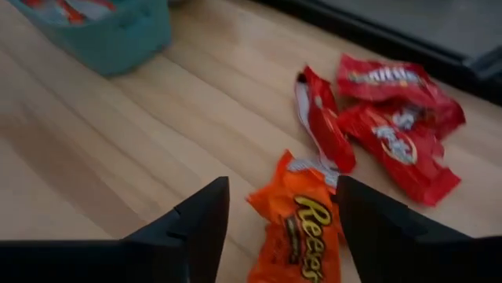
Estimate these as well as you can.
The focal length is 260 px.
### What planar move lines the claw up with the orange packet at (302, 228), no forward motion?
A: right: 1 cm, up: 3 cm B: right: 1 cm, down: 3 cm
B

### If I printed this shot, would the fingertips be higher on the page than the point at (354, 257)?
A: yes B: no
A

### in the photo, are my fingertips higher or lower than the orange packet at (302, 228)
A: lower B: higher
B

